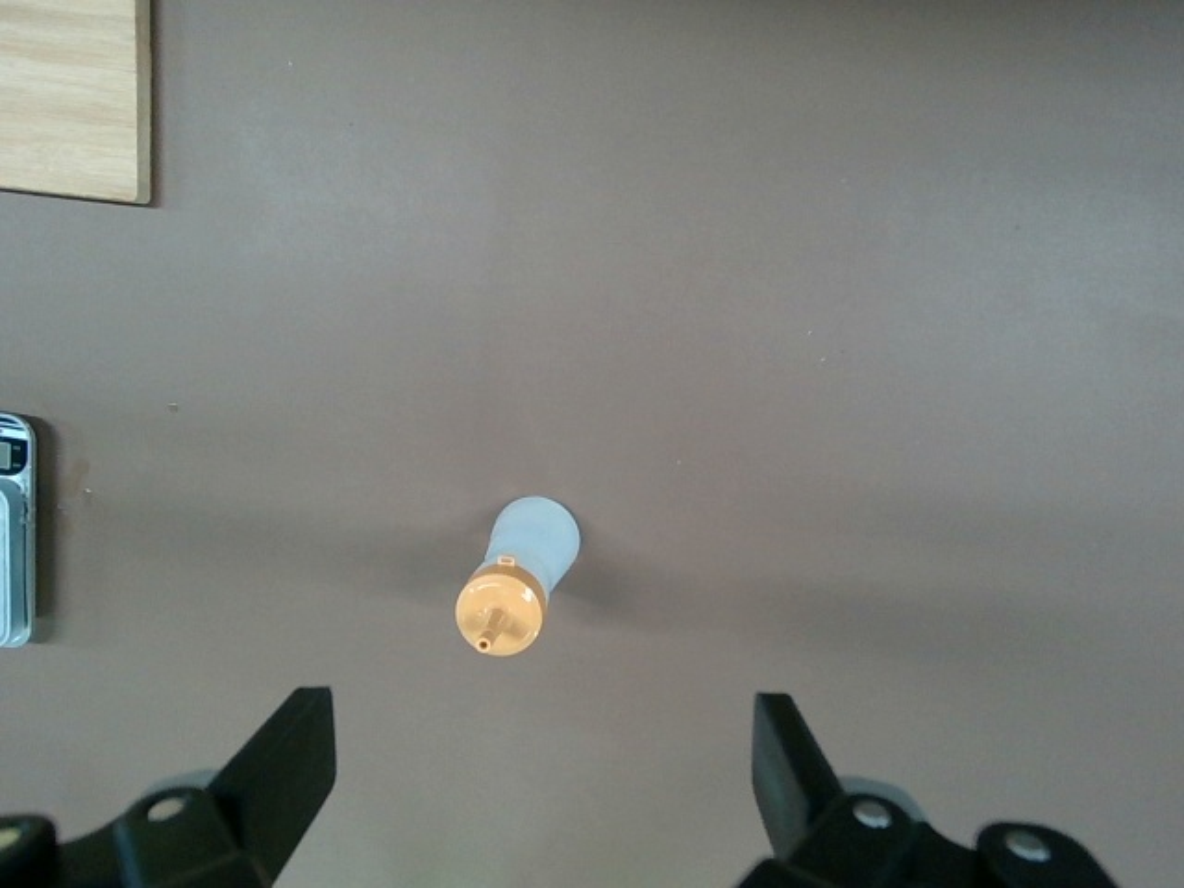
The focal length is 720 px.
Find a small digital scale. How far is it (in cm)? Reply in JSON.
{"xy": [19, 443], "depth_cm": 57.6}
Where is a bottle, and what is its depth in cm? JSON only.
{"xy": [531, 550], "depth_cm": 47.6}
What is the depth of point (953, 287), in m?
0.53
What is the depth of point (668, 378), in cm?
55.6
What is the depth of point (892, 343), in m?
0.54
